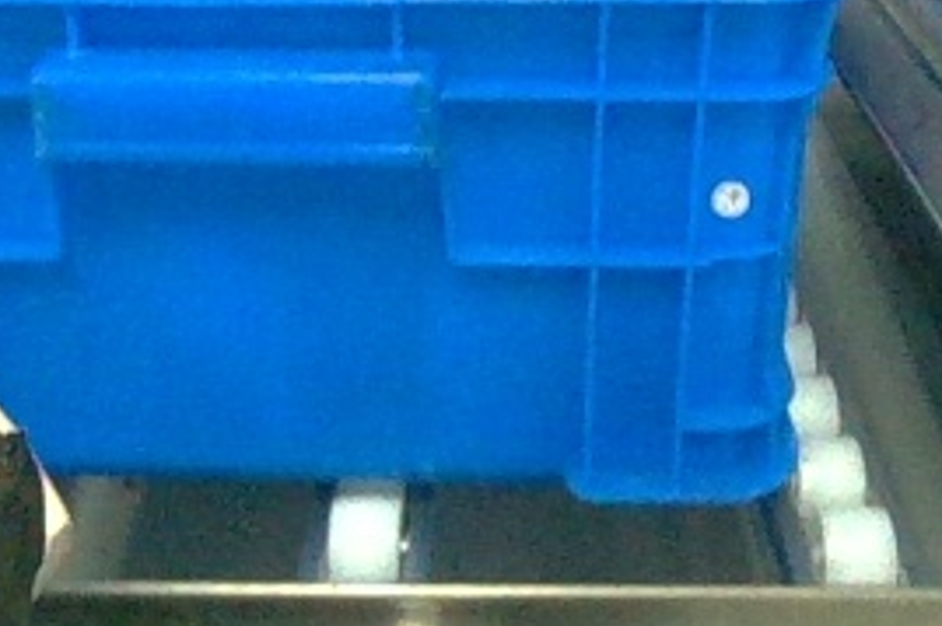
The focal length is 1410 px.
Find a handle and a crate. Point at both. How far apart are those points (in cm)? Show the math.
Handle: pixel (106, 106), depth ≈ 35.8 cm
Crate: pixel (285, 131), depth ≈ 35.9 cm
Gap across the image ≈ 4.6 cm
Depth gap = 35.9 - 35.8 = 0.1 cm
Distance = √(gap across the image² + depth gap²) = √(4.6² + 0.1²) = 4.6 cm
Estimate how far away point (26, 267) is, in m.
0.397
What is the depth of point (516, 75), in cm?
36.4
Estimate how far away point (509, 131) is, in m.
0.371
